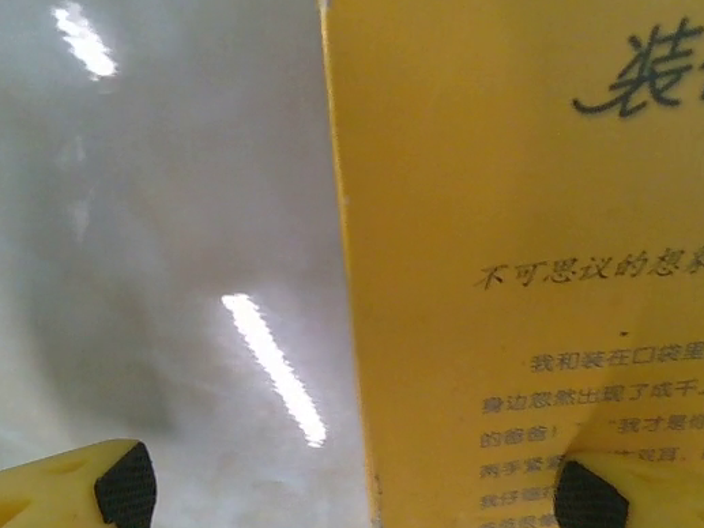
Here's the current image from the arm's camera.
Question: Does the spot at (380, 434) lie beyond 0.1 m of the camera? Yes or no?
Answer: No.

